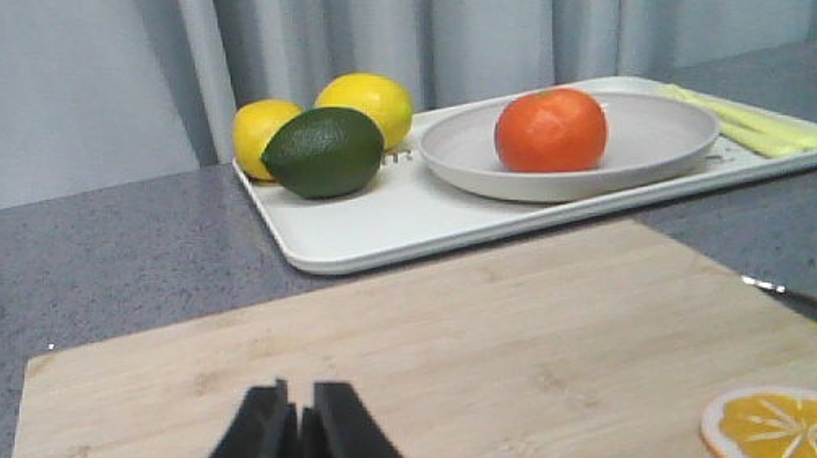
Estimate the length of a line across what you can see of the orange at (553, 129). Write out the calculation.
Real size ≈ 6.9 cm
Endpoints: (494, 129), (606, 129)
Size in the image = 606 - 494 = 112 px
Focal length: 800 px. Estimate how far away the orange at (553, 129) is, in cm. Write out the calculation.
Distance = focal length · real size / size in the image = 800 · 6.9 / 112 = 49.3 cm
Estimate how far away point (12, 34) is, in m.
0.62
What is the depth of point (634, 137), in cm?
59.3
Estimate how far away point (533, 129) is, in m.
0.51
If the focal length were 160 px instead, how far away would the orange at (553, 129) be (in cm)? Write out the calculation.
Distance = focal length · real size / size in the image = 160 · 6.9 / 112 = 9.9 cm
